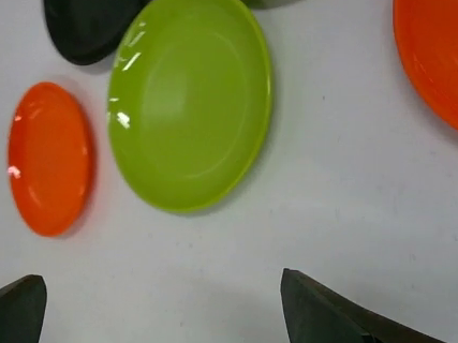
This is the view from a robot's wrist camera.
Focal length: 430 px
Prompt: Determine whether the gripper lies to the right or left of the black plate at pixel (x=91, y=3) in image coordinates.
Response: right

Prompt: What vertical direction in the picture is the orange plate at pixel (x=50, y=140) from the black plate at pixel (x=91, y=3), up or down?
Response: down

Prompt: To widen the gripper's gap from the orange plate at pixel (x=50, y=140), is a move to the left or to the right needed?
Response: right

